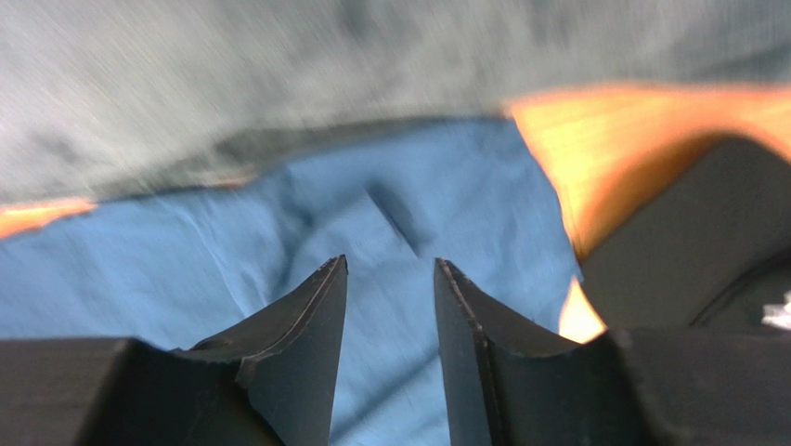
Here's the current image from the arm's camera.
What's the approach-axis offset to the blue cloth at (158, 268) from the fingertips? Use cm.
8.0 centimetres
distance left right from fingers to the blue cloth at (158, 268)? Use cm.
left 17.4 centimetres
